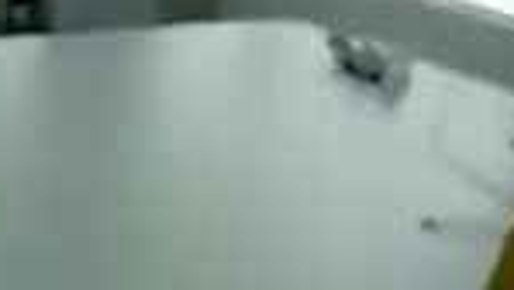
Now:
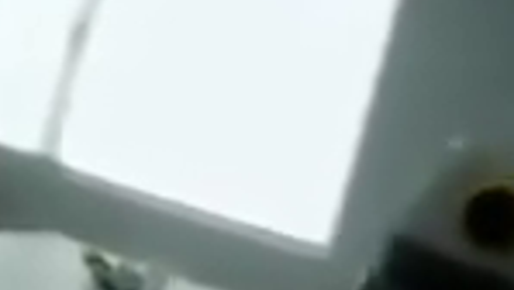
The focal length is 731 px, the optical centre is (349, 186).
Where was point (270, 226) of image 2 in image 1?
[512, 11]
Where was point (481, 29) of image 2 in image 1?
out of view
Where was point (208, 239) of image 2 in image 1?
[452, 26]
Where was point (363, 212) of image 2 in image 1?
out of view
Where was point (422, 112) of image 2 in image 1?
out of view
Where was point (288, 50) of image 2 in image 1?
out of view
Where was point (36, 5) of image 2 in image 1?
out of view
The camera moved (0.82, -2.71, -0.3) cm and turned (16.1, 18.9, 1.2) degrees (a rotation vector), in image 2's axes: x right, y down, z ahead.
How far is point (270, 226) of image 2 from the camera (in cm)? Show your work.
Same point in image 1: (512, 11)
Lens distortion: too large to triangulate
Estimated depth ≈ 250.9 cm
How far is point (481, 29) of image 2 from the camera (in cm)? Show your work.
Same point in image 1: out of view, so can't triangulate
Estimated depth ≈ 239.8 cm
